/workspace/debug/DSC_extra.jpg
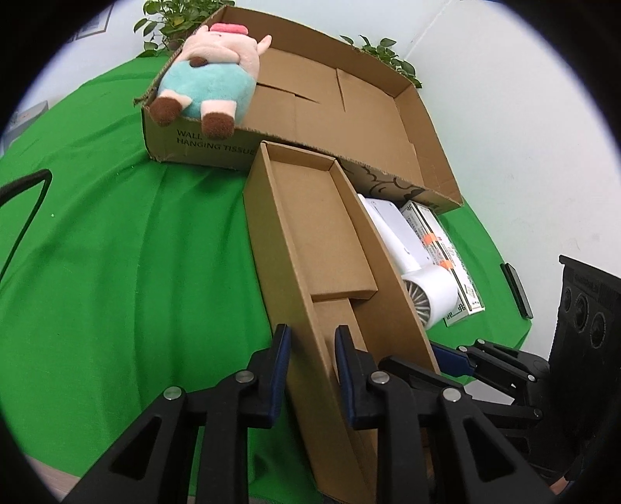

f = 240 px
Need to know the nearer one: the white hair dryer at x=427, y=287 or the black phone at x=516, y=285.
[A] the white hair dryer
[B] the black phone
[A]
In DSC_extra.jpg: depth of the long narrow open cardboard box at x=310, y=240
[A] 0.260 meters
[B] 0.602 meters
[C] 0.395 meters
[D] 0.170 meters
[D]
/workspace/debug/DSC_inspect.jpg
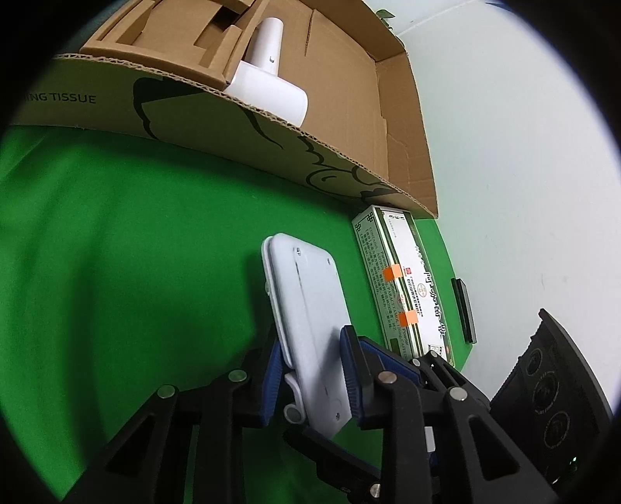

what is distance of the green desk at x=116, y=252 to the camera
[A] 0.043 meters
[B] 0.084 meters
[B]
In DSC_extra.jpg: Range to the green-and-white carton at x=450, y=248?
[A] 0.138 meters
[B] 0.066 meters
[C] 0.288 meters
[C]
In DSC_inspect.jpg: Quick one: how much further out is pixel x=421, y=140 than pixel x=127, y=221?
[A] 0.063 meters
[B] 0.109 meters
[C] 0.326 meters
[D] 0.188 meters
[D]
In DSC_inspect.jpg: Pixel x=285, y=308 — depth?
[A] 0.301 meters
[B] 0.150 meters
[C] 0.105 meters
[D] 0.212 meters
[C]
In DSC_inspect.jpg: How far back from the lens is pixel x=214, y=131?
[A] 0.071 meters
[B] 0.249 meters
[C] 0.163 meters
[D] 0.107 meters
[D]
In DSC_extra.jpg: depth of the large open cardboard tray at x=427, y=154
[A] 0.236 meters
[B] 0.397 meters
[B]
